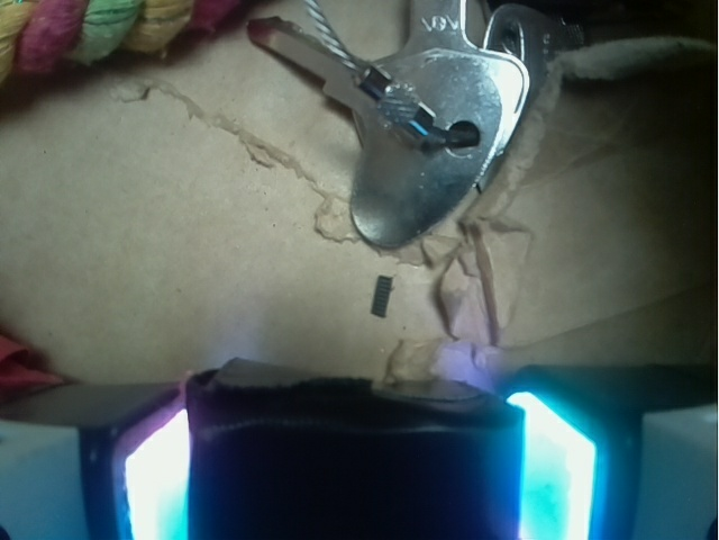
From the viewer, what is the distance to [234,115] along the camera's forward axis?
7.7 cm

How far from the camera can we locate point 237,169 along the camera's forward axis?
0.253 feet

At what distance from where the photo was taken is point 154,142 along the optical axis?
0.08 metres
